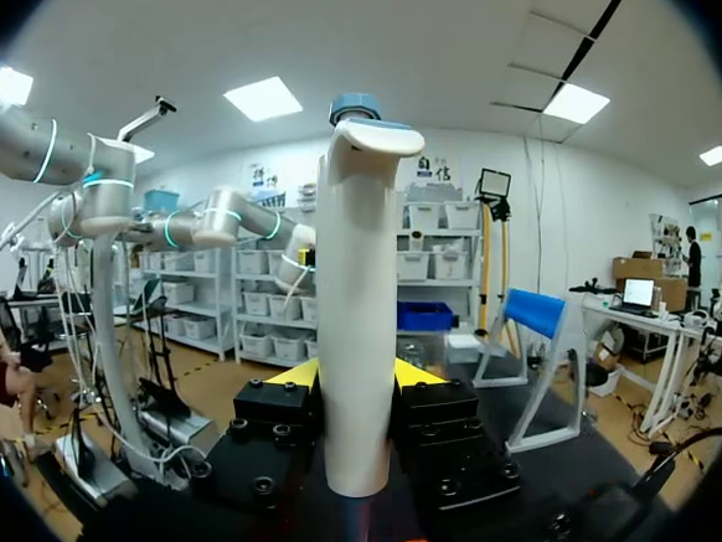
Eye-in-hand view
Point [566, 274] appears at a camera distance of 2321 mm.
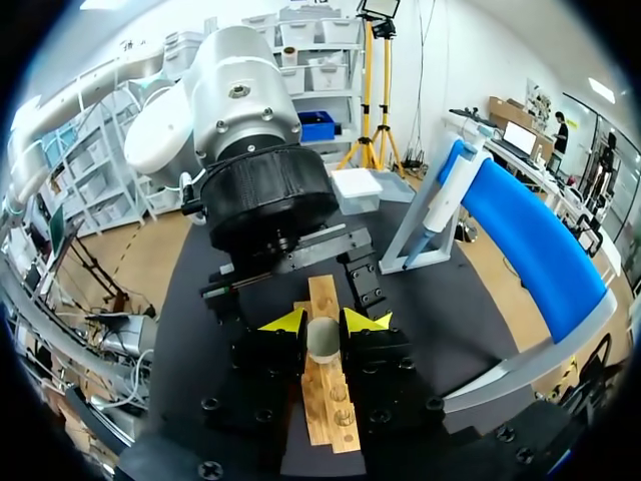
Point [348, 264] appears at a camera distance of 156 mm.
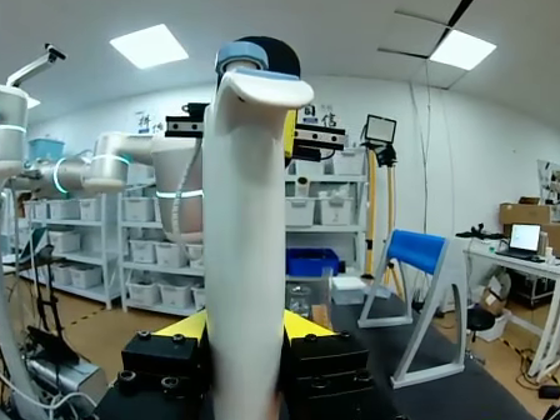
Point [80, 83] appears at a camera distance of 2283 mm.
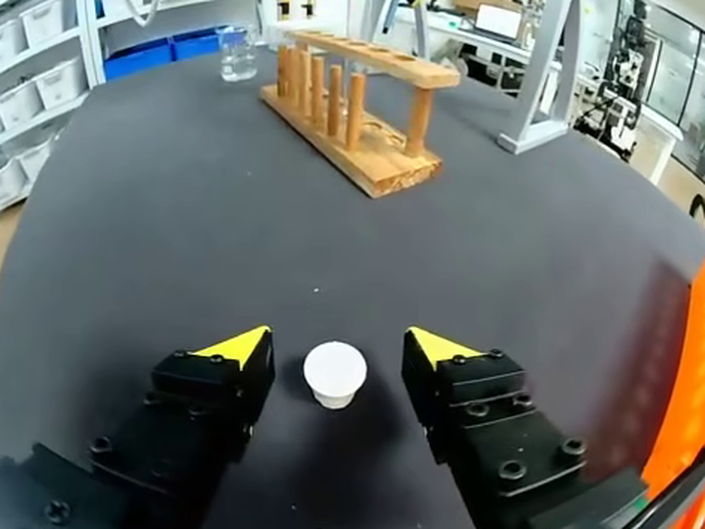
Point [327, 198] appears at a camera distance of 210 mm.
